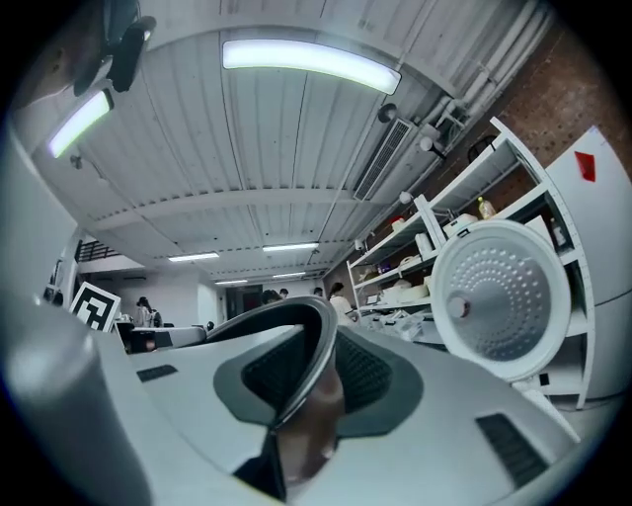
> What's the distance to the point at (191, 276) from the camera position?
The camera is 391.6 cm from the point at (191, 276).
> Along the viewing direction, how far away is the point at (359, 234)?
Roughly 373.1 cm from the viewpoint.
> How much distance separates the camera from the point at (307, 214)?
I'd say 281.4 cm.
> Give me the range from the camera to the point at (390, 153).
Close to 143.5 cm.
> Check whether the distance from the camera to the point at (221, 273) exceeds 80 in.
Yes
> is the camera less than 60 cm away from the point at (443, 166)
No
